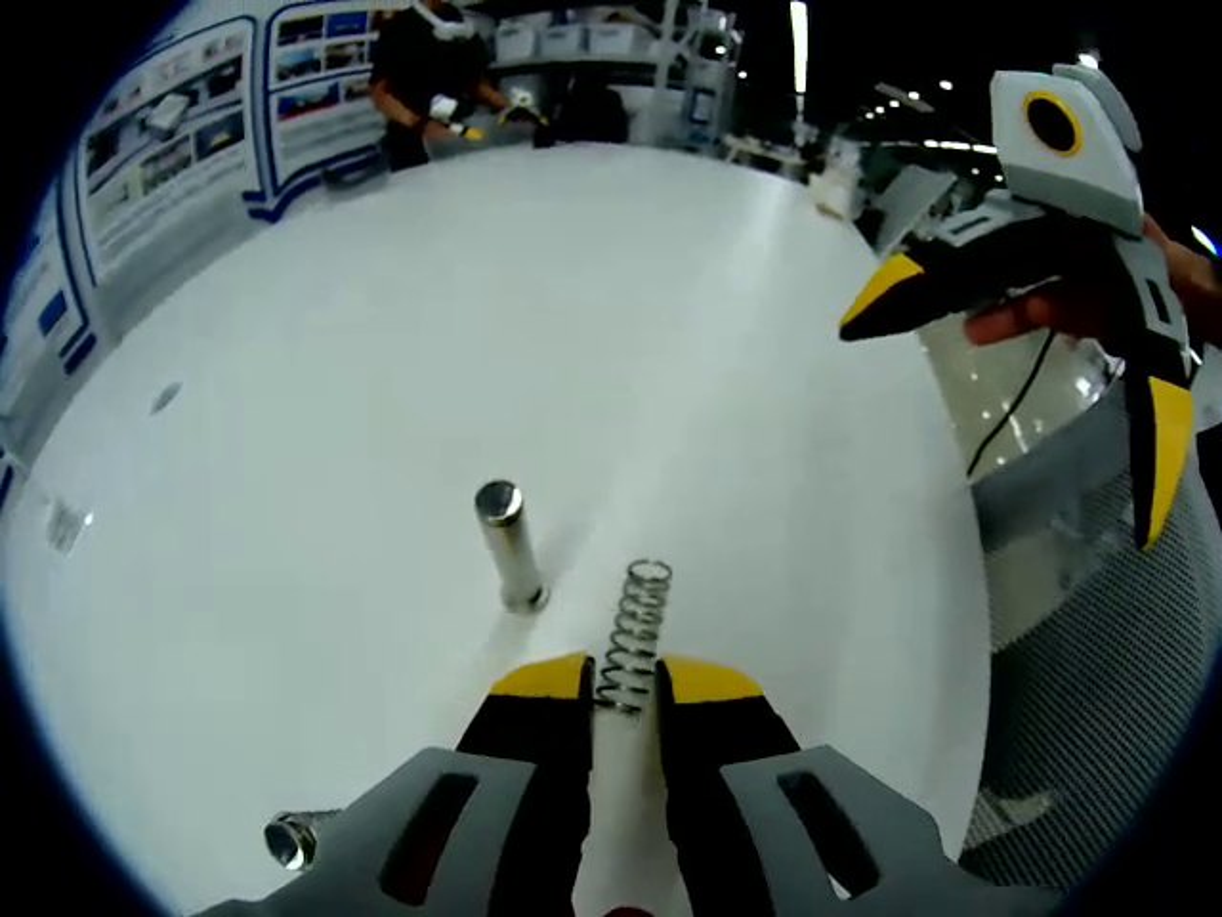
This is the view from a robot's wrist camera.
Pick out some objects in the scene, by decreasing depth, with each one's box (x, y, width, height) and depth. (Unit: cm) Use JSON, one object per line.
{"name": "metal spring", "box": [594, 560, 80, 156], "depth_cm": 11.8}
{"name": "silver metal cylinder", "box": [475, 480, 73, 131], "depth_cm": 8.9}

